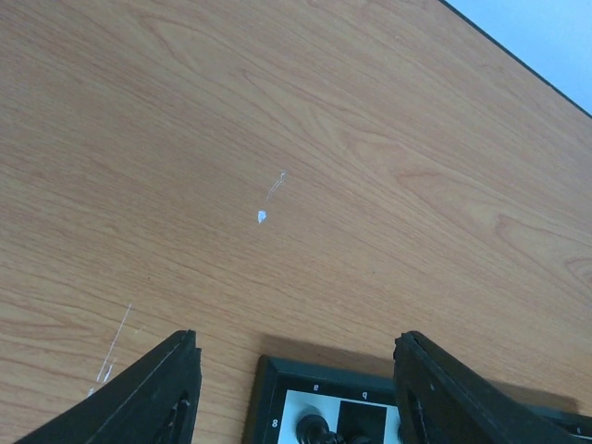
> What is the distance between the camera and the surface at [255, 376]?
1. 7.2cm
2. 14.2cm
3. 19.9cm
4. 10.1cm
3.
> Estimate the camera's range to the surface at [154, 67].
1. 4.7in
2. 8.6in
2.
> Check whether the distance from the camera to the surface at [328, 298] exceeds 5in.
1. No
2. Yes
2.
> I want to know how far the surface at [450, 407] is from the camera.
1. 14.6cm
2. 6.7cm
2.
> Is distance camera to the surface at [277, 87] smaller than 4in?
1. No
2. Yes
1.
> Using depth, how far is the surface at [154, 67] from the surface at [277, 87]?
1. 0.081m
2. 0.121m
1.
